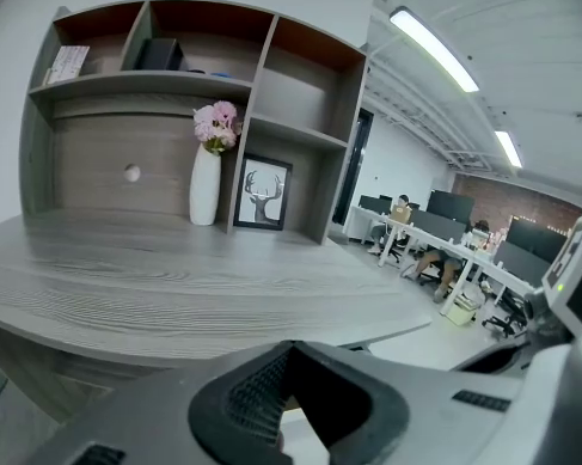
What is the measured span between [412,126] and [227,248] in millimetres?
4418

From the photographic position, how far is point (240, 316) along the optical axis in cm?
17.4

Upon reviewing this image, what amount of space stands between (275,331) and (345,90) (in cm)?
61.7

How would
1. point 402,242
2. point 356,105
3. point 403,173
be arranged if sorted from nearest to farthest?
point 356,105 → point 402,242 → point 403,173

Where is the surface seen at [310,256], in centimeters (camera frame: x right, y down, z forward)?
(4.3, 5.3, 39.5)

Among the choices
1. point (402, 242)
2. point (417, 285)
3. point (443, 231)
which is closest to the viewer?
point (443, 231)

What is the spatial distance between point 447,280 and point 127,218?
9.881 feet

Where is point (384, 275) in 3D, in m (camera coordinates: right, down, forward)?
(1.333, 0.591, 2.358)

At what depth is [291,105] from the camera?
1.561ft

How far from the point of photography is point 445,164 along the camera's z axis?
376.9cm

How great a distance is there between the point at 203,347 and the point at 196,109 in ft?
1.73

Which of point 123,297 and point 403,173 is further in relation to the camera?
point 403,173

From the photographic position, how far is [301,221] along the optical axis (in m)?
0.60

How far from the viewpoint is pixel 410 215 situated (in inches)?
89.58

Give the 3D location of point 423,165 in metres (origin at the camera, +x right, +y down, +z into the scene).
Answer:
(3.100, -1.644, 3.648)

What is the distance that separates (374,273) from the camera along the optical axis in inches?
15.15

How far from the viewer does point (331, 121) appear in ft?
1.68

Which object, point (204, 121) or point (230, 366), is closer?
point (230, 366)

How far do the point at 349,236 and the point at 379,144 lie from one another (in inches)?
77.65

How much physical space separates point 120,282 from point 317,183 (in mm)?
538

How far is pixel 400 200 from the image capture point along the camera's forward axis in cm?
296.3

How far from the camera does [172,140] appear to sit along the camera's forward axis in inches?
16.40

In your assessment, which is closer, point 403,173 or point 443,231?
point 443,231
